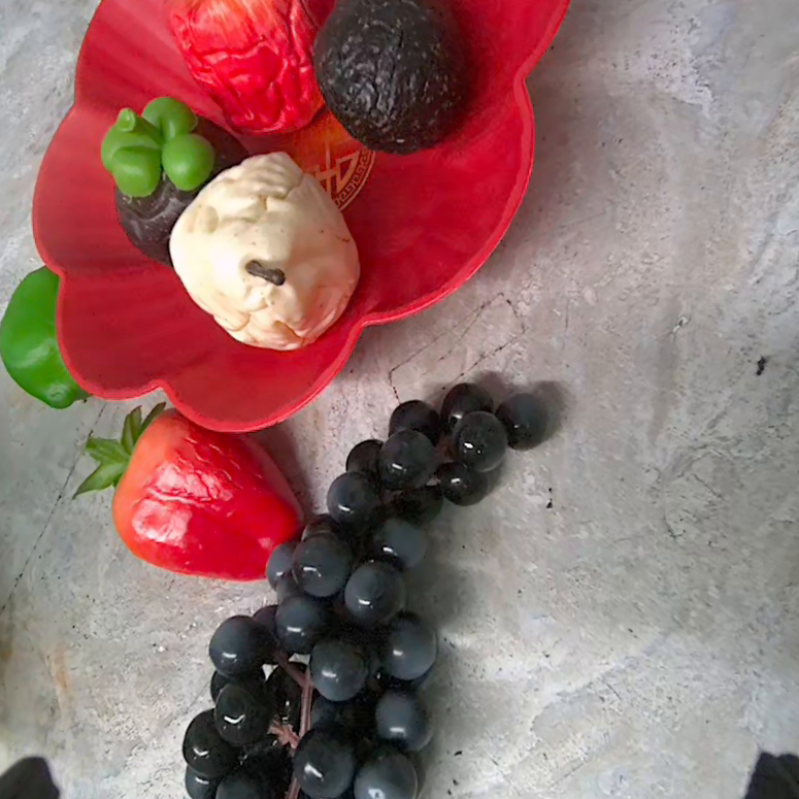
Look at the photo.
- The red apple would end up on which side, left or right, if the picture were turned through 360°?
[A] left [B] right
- A
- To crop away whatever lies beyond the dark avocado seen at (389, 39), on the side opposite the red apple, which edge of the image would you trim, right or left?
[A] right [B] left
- A
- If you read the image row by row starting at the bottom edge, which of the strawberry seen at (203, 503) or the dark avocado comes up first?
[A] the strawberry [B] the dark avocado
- A
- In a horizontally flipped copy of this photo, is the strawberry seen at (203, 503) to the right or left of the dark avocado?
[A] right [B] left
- A
